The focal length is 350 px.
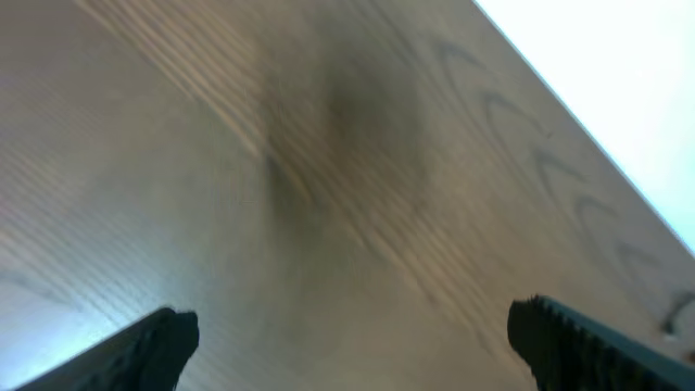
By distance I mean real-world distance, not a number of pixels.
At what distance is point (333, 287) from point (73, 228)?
22.1 centimetres

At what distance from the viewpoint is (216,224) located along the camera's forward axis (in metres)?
0.31

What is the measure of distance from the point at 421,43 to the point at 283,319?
34.1cm

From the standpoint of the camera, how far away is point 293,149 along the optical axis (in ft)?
1.13

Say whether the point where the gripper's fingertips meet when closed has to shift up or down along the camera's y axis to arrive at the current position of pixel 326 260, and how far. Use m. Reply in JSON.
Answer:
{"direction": "down", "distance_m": 0.028}

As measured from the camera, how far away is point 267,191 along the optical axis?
13.00 inches

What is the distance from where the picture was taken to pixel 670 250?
54.8 cm

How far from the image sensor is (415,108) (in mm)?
403

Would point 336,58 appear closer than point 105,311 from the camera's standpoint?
No

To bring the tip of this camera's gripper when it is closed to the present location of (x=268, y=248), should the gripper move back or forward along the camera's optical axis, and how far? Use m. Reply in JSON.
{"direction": "forward", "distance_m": 0.229}

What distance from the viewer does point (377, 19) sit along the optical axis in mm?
397

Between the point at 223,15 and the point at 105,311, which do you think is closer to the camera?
the point at 105,311

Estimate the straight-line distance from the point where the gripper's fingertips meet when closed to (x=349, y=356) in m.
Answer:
0.27

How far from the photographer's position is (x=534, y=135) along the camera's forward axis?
1.535 feet

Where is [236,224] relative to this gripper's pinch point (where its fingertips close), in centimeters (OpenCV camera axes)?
(-10.1, -0.9, 22.1)

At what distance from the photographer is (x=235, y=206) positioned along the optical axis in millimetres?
318

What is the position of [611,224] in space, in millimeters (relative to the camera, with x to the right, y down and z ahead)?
(379, 40, 505)

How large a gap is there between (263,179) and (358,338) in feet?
0.59

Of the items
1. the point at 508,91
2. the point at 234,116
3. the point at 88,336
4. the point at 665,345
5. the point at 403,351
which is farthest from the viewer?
the point at 665,345

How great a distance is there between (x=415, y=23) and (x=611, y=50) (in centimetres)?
23.1

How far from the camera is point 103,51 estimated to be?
0.29m

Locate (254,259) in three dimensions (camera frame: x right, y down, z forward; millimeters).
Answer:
(-86, 57, 319)

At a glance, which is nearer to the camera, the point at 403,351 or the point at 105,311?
the point at 105,311

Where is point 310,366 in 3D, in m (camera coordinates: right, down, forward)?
(-0.037, 0.157, 0.325)

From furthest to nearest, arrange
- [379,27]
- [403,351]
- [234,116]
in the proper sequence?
[379,27]
[403,351]
[234,116]

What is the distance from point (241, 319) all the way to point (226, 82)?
0.712 ft

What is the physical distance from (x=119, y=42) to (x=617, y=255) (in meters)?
0.65
